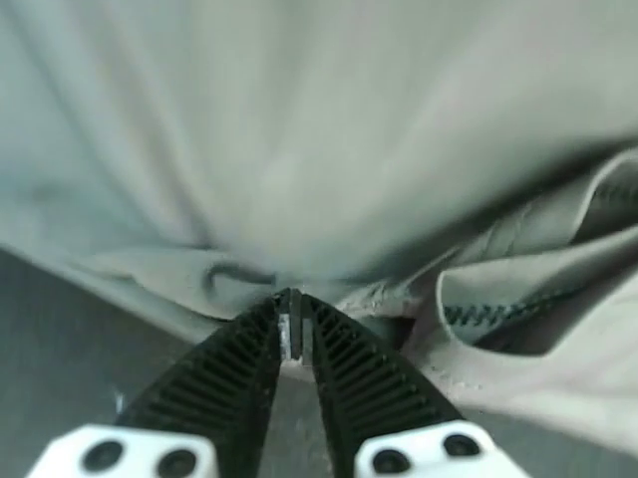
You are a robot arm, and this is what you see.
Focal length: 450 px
nearer the camera? the spot at [183, 396] or the grey shirt at [300, 130]
A) the grey shirt at [300, 130] B) the spot at [183, 396]
B) the spot at [183, 396]
Let me know the depth of the spot at [272, 460].
A) 277 millimetres B) 180 millimetres
B) 180 millimetres
Can you tell how far the spot at [478, 442] is from the camera?
A) 48 millimetres B) 77 millimetres
B) 77 millimetres
Measure how far the grey shirt at [300, 130] and the spot at [478, 442] are from each other.
A) 52 millimetres B) 31 millimetres C) 147 millimetres D) 88 millimetres
D) 88 millimetres
Distance of the spot at [183, 396] relative to the spot at [177, 385]? Report lengths in millimeters. A rough figure will do.
4 millimetres
